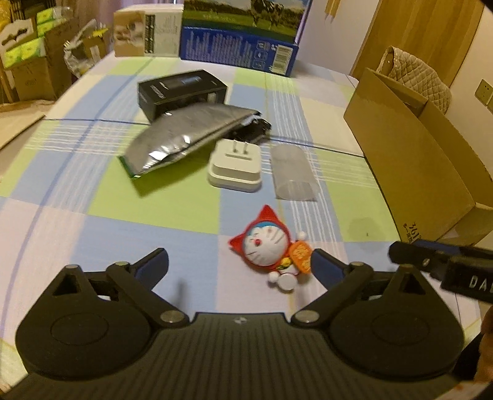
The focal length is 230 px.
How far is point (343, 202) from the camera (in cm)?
29.5
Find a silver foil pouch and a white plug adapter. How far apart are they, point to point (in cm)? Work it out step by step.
Silver foil pouch: pixel (185, 138), depth ≈ 25.1 cm
White plug adapter: pixel (236, 168), depth ≈ 25.9 cm
Gap in the image plane ≈ 6.7 cm
Depth gap = 25.9 - 25.1 = 0.8 cm
Straight-line distance = √(gap in the image plane² + depth gap²) = √(6.7² + 0.8²) = 6.7 cm
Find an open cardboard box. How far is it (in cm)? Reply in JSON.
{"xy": [416, 160], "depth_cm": 24.4}
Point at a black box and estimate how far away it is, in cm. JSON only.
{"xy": [182, 92], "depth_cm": 31.0}
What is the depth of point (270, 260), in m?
0.189
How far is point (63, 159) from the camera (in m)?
0.252
